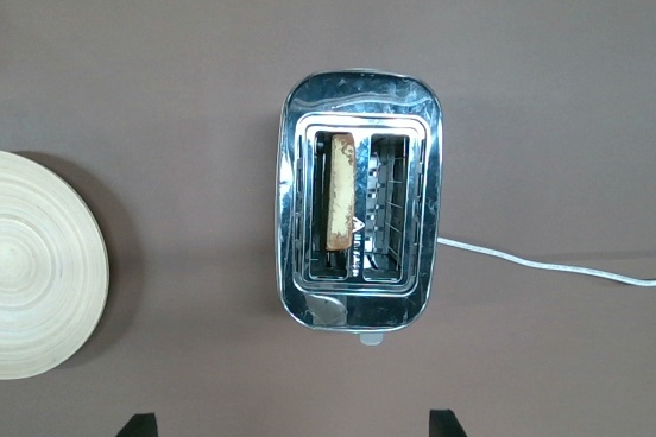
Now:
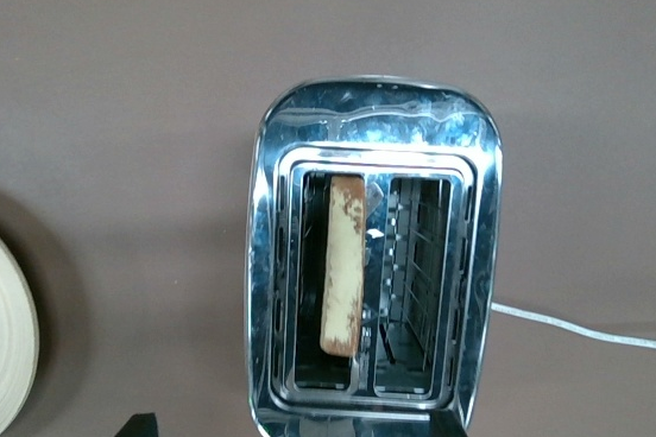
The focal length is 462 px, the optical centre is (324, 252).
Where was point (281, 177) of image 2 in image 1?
[299, 136]
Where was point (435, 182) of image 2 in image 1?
[401, 139]
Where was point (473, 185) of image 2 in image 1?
[424, 138]
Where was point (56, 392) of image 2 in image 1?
[117, 320]
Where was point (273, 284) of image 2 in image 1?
[295, 207]
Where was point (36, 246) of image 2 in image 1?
[102, 204]
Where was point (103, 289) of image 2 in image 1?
[155, 237]
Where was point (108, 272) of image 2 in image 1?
[158, 223]
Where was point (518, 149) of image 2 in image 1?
[467, 123]
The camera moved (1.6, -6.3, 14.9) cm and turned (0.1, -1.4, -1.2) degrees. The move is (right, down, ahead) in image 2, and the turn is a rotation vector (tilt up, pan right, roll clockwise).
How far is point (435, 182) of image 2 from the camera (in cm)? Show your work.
Match in image 1: (401, 139)
Lens distortion: small
With the camera's turn undone = (401, 139) rotated by (-0.1, 1.4, 1.2) degrees = (415, 141)
Parallax in y = 141 - 182 = -41 px
Pixels from centre = 141 - 252 = -111 px
Depth = (focal length * move down - pixels from centre * move ahead) / parallax = (462 * (-6.3) - (-111) * 14.9) / (-41) = (-2910.6 - (-1653.9)) / (-41) = -1256.7 / (-41) = 30.7 cm
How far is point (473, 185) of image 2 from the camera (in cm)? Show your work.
Match in image 1: (424, 138)
Lens distortion: small
With the camera's turn undone = (424, 138) rotated by (-0.1, 1.4, 1.2) degrees = (438, 140)
Parallax in y = 140 - 185 = -45 px
Pixels from centre = 140 - 252 = -112 px
Depth = (focal length * move down - pixels from centre * move ahead) / parallax = (462 * (-6.3) - (-112) * 14.9) / (-45) = (-2910.6 - (-1668.8)) / (-45) = -1241.8 / (-45) = 27.6 cm
